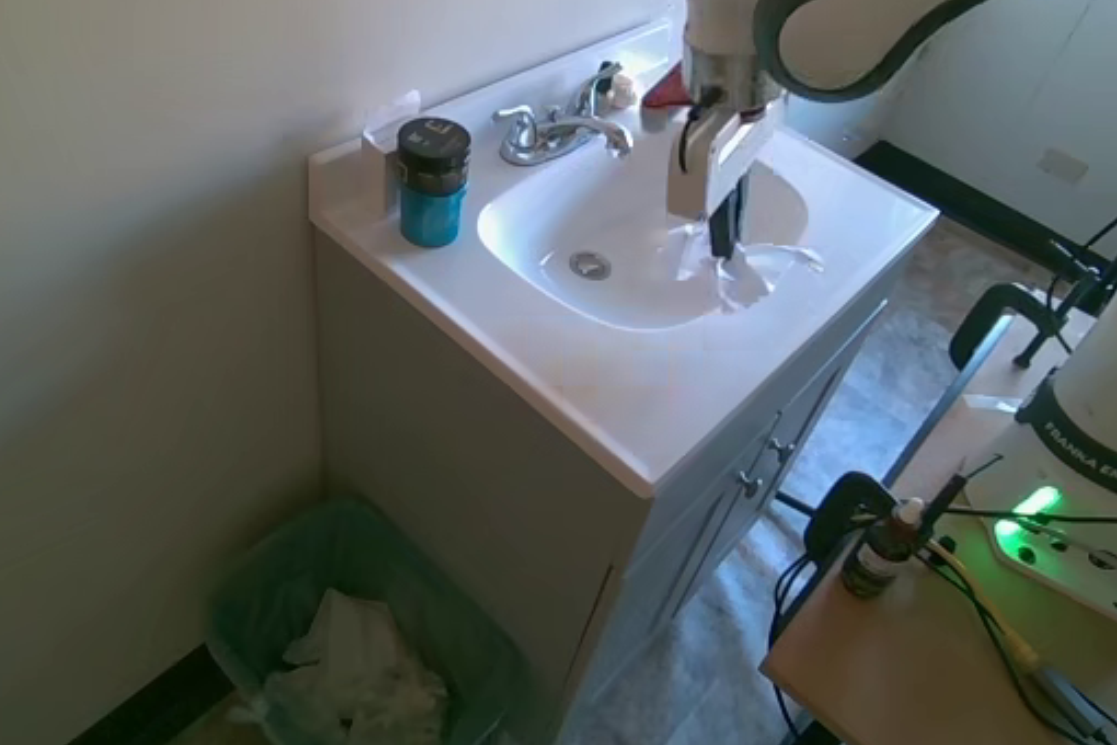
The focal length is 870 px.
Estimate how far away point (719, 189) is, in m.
0.731
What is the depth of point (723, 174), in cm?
73.0
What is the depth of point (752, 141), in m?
0.768
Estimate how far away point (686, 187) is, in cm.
70.4
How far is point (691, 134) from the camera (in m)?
0.684
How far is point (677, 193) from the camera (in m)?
0.711
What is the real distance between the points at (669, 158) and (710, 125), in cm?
4.2
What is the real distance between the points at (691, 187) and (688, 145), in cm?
3.5
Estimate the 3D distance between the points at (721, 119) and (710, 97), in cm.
2.0
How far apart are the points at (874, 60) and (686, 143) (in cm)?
16.2
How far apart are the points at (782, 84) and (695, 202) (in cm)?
13.4
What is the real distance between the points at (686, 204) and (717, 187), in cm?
3.5
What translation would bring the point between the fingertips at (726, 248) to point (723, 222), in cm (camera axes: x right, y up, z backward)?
-1.1, 2.3, 3.8
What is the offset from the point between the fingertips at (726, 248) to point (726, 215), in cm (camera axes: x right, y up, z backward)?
-1.0, 2.9, 4.6
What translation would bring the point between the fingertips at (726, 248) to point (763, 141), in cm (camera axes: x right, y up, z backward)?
2.2, 9.6, 5.4
